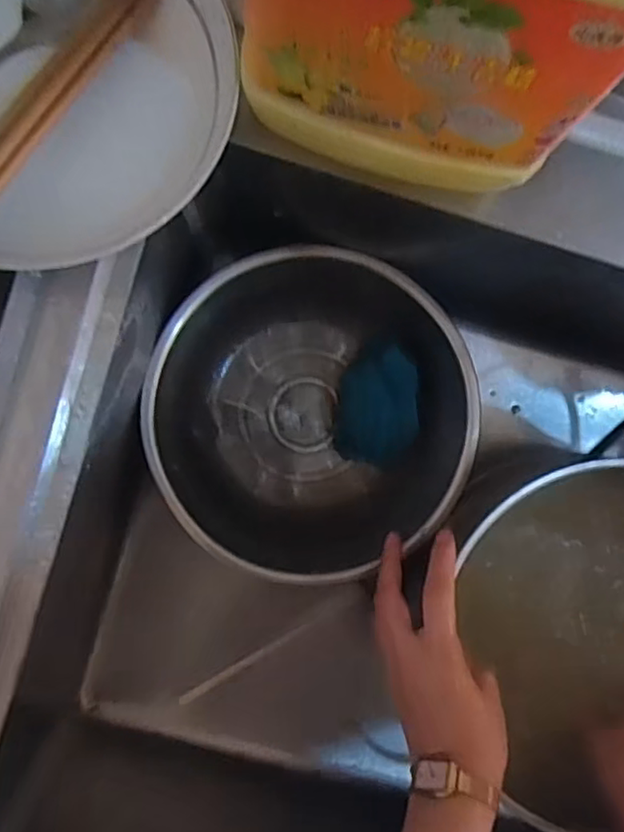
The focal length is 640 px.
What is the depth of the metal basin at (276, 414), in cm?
50.6
